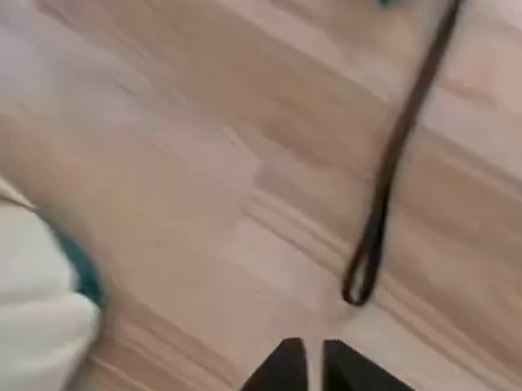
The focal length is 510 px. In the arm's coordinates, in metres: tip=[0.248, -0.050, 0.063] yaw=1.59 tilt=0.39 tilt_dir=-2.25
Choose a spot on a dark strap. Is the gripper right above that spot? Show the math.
Dark strap: pixel (365, 262)
Going straight down, the gripper lands at: (368, 297)
Offset right in the picture ≈ -0.002 m
Offset up in the picture ≈ 0.013 m
Picture right, in the arm's axes = (cos(yaw), sin(yaw)) = (cos(1.59), sin(1.59)) = (-0.019, 1.000)
Picture up, in the arm's axes = (-sin(yaw), cos(yaw)) = (-1.000, -0.019)
Move = offset right · picture right + offset up · picture up = -0.002 · (-0.019, 1.000) + 0.013 · (-1.000, -0.019) = (-0.013, -0.002) m
New position = tip + move = (0.248, -0.050) + (-0.013, -0.002) = (0.235, -0.052) m
Length of the move = √((-0.013)² + (-0.002)²) = 0.013 m
Lined up (within 0.02 m)? 0.013 < 0.02, so yes
